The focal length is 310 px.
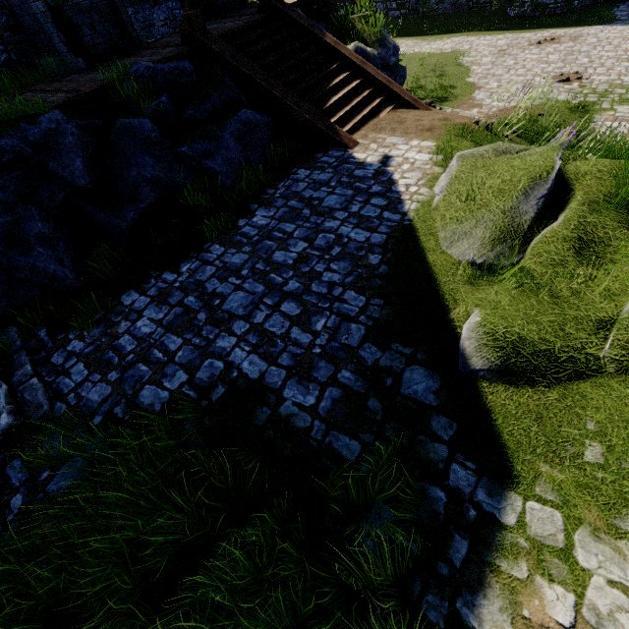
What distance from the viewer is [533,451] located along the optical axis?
278 cm

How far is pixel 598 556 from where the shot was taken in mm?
2270

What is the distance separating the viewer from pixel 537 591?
223 cm

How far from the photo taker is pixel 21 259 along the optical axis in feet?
15.8

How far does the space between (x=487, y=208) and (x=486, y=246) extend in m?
0.67

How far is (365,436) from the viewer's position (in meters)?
3.15

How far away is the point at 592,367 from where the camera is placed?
10.2 ft

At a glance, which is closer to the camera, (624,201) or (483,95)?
(624,201)

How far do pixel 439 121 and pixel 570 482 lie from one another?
27.2 ft

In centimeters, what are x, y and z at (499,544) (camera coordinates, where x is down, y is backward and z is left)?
(178, -243, -143)

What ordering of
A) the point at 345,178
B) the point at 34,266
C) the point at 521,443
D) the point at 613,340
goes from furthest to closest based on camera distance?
the point at 345,178 > the point at 34,266 > the point at 613,340 > the point at 521,443

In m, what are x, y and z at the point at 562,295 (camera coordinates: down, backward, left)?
(-0.22, -3.63, -2.87)

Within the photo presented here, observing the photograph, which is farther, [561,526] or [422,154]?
[422,154]

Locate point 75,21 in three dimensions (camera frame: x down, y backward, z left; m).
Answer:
(-6.99, -7.49, 5.70)

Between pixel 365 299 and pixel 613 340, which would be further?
pixel 365 299

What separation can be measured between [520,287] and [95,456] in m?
5.30

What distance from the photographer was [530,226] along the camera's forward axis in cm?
427

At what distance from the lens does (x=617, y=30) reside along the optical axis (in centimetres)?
6719

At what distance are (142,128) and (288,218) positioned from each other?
9.81 feet

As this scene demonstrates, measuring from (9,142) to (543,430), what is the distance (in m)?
7.38

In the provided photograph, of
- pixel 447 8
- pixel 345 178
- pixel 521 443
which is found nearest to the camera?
pixel 521 443

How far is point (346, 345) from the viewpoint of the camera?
390cm

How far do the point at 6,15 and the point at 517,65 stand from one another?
1847 cm
